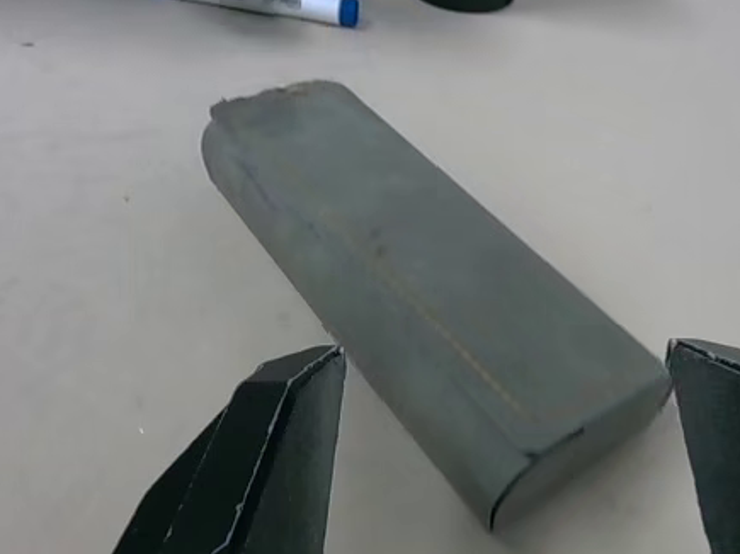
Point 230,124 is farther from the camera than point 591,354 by 59 mm.
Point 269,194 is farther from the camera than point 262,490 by 124 mm.
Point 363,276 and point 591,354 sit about 59 mm from each other.
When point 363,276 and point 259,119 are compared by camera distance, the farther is point 259,119.
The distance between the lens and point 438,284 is 167 mm.
